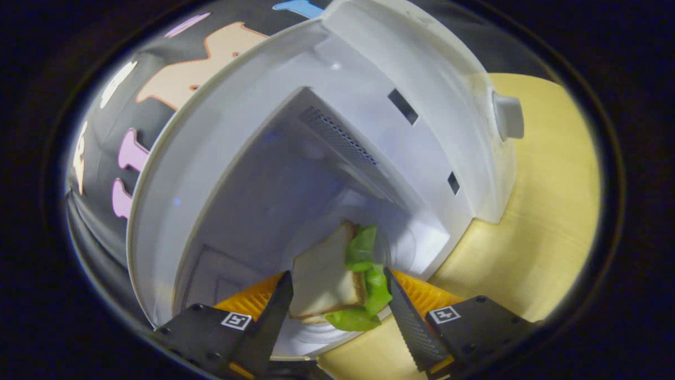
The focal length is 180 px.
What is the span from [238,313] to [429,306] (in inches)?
4.12

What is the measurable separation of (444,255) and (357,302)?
0.105 metres

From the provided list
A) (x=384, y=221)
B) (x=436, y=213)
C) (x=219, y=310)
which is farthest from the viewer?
(x=384, y=221)

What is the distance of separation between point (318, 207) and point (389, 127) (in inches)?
8.22

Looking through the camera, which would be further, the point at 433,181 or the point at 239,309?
the point at 433,181

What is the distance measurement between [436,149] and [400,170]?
0.030m

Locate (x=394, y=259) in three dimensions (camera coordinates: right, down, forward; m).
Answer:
(0.056, 0.075, 0.156)

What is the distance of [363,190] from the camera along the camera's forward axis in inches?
8.64

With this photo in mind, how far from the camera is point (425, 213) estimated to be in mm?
130

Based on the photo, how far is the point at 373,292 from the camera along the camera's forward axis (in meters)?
0.111

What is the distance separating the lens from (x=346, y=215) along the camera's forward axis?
233mm

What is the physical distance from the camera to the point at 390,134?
0.286ft

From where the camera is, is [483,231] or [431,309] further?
[483,231]

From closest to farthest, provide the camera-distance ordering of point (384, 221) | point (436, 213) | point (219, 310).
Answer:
point (219, 310)
point (436, 213)
point (384, 221)

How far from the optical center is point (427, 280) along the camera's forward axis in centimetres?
15.2

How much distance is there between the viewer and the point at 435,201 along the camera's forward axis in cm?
11.4

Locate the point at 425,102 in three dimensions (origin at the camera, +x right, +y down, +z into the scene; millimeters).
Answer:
(47, -54, 77)

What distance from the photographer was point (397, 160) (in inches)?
3.70

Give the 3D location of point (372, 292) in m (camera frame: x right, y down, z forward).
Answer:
(0.026, 0.086, 0.111)

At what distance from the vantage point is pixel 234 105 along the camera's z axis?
0.186 ft

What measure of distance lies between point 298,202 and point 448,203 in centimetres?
20.2

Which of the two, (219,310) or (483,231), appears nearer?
(219,310)

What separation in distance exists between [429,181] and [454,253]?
116 millimetres
